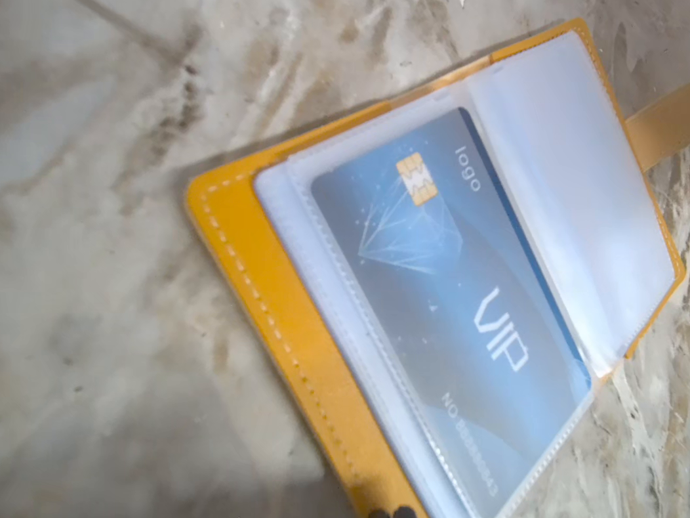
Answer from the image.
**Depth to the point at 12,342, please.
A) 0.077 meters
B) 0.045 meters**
A

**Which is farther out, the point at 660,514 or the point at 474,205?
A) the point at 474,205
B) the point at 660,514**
B

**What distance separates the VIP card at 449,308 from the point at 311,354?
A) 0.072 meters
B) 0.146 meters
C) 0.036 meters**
C

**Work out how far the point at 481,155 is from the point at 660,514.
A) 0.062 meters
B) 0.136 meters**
B

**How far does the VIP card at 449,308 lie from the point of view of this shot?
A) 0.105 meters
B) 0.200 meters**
A

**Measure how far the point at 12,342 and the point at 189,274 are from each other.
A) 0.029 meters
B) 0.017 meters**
A

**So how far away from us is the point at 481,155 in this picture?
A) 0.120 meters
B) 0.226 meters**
A

